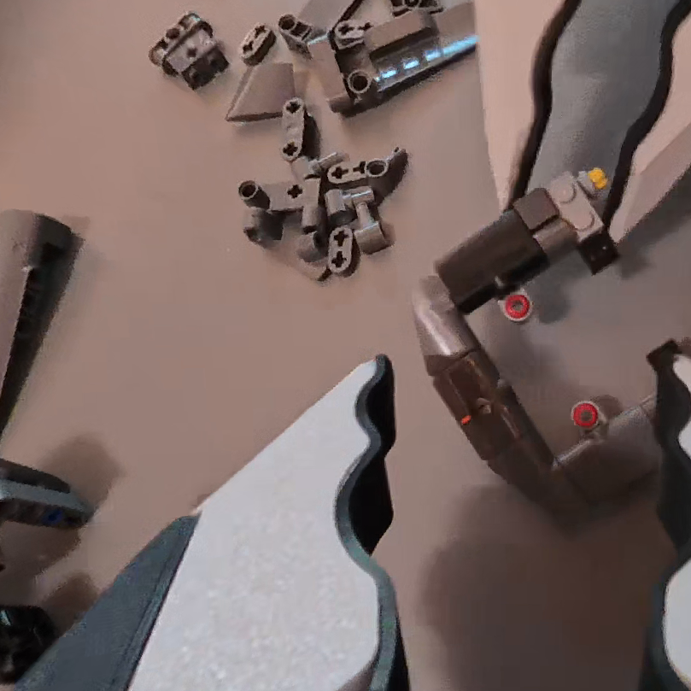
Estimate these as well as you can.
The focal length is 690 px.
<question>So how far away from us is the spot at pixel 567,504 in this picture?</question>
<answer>approximately 6.1 inches</answer>
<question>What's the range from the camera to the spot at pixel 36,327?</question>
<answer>approximately 10.2 inches</answer>
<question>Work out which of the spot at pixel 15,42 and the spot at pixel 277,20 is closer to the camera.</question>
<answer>the spot at pixel 277,20</answer>
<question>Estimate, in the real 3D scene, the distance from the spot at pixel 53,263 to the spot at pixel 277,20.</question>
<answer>approximately 4.5 inches</answer>
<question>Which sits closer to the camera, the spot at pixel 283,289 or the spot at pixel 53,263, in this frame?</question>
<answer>the spot at pixel 283,289</answer>
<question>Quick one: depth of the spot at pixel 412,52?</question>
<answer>approximately 9.5 inches</answer>
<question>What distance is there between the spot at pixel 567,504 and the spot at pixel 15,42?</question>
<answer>approximately 11.0 inches</answer>
